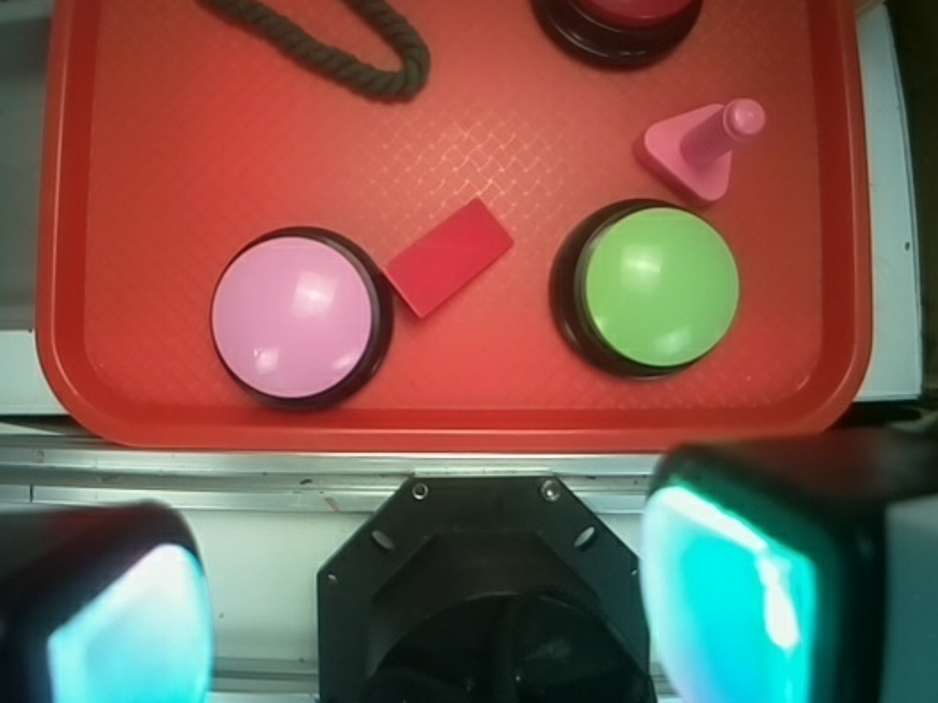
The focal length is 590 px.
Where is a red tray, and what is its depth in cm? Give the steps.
Position in the image: (107, 160)
Edge pixels: (43, 173), (866, 173)
Span in pixels = 866 - 43 = 823 px
Physical span ≈ 40.3 cm
Distance from the camera = focal length × physical span / span in pixels = 590 × 40.3 / 823 = 28.9 cm
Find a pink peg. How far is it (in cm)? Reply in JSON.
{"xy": [700, 148], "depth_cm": 26.3}
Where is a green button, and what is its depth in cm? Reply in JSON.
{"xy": [659, 290], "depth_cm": 25.7}
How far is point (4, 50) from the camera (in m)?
0.287
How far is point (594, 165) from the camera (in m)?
0.292
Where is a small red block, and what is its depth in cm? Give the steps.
Position in the image: (446, 258)
Edge pixels: (428, 232), (468, 282)
Span in pixels = √((468 - 428)² + (282 - 232)²) = 64 px
Physical span ≈ 3.0 cm
Distance from the camera = focal length × physical span / span in pixels = 590 × 3.0 / 64 = 27.7 cm
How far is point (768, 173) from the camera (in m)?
0.293
